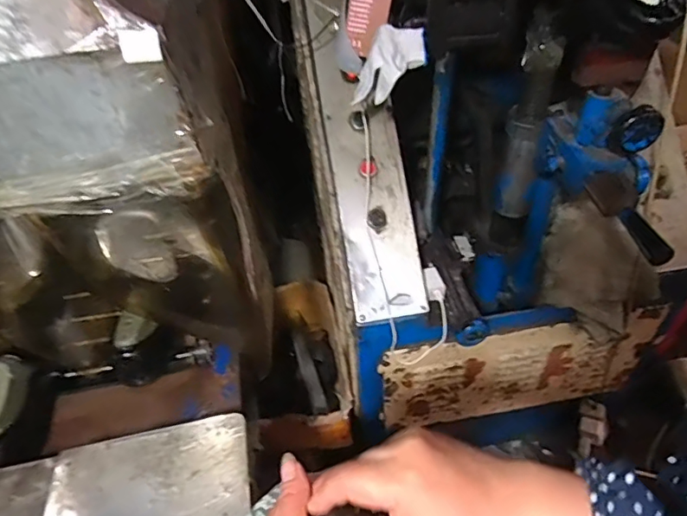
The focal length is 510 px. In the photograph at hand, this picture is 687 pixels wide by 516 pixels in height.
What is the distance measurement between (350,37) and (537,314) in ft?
1.915

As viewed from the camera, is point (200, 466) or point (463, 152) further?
point (463, 152)

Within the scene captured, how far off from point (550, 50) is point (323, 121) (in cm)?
39.1

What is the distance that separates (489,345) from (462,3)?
1.972 ft

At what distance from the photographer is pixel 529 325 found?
94.8 centimetres

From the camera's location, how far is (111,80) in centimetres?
44.1

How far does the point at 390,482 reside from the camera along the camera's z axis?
0.306 m

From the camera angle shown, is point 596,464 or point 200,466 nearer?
point 596,464

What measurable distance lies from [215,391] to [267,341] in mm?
103

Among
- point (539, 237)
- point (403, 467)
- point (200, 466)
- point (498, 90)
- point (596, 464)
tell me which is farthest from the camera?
point (498, 90)

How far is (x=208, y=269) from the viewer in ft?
2.051

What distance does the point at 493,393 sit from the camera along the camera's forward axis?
1.095 meters

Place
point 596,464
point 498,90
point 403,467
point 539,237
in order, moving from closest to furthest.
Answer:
point 403,467
point 596,464
point 539,237
point 498,90

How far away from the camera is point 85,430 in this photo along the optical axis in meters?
0.714

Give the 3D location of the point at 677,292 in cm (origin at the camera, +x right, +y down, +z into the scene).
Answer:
(88.9, 9.1, 136.4)

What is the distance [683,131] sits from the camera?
3.910 feet

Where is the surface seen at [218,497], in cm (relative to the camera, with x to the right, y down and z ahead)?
(-13.7, 26.2, 56.1)

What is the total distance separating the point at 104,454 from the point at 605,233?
0.862m

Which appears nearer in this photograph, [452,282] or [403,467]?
[403,467]

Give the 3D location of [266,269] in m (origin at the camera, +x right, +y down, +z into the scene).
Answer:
(-0.123, 0.019, 0.823)

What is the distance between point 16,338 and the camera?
0.702m

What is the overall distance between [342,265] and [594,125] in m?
0.457

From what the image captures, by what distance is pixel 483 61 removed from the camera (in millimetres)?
1001
